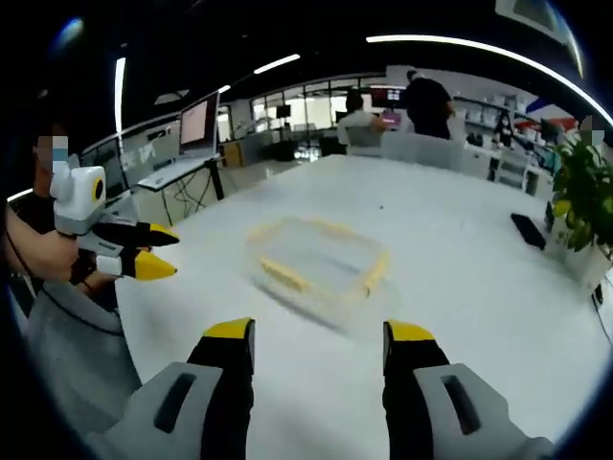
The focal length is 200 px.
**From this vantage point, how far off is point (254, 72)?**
~4.067 meters

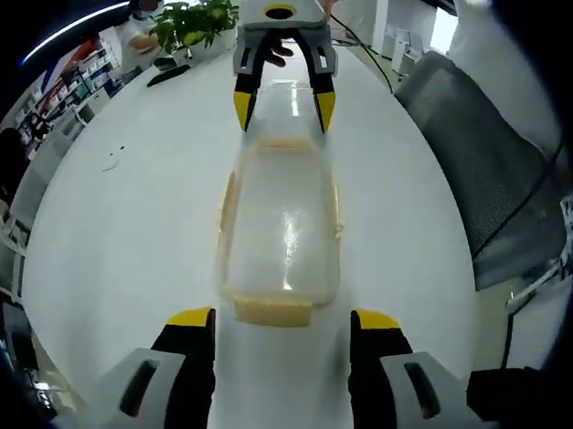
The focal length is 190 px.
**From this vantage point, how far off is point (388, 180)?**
~0.212 meters

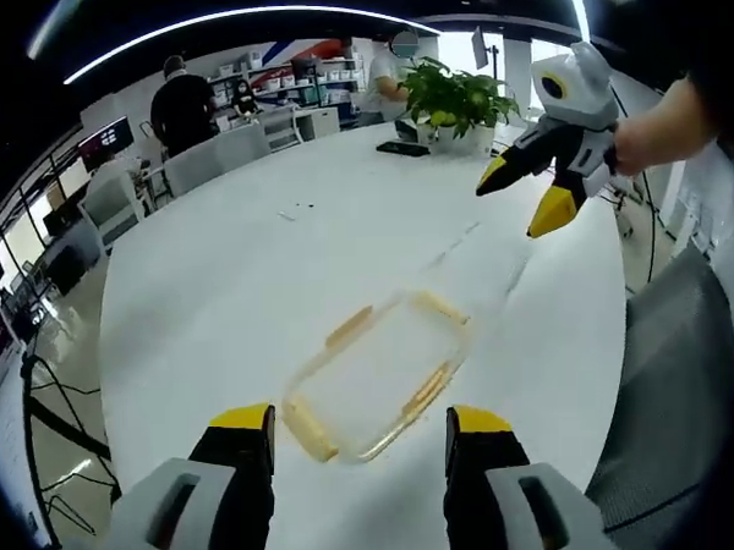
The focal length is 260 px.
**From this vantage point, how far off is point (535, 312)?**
~0.266 meters

